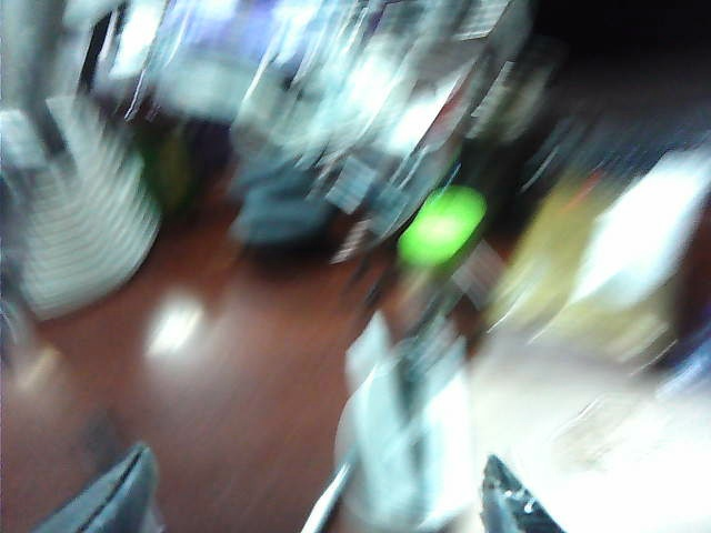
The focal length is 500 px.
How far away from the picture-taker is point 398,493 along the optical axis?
0.240 meters

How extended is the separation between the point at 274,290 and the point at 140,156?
0.611 ft

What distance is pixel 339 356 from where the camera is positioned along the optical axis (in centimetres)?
41.6

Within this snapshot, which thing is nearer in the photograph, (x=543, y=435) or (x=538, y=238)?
(x=543, y=435)

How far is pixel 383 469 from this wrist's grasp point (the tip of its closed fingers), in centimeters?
15.4

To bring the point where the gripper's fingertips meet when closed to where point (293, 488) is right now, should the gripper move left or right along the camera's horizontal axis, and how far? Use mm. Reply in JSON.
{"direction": "left", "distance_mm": 36}

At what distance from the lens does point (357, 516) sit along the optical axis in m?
0.316

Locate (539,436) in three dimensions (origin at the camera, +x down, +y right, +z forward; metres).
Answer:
(0.087, 0.090, 0.258)

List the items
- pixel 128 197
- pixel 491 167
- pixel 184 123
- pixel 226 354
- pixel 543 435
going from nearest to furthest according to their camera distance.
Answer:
pixel 543 435 < pixel 226 354 < pixel 491 167 < pixel 128 197 < pixel 184 123

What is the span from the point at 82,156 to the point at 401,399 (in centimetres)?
35.8

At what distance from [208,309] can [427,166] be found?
27.2 centimetres

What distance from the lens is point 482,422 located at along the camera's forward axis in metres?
0.266

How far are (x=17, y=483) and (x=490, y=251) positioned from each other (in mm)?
421

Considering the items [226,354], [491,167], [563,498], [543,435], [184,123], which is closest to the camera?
[563,498]

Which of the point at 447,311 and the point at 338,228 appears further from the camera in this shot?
the point at 338,228

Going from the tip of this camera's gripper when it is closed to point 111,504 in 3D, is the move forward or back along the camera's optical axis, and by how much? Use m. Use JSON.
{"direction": "back", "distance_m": 0.024}

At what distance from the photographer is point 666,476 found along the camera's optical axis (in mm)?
242

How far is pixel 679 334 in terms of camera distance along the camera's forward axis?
13.35 inches

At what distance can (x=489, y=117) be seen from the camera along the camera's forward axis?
0.439m

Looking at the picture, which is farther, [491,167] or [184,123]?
[184,123]

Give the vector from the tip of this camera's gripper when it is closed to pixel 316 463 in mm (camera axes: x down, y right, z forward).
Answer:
(90, -22, 234)

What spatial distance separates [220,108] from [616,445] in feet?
1.712

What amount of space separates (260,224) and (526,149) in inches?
9.95

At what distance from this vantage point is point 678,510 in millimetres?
230

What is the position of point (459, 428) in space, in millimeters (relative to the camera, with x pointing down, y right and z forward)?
(85, 50, 265)

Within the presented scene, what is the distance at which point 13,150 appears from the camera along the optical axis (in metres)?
0.397

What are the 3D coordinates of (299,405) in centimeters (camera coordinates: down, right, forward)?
(10.5, -4.8, 38.0)
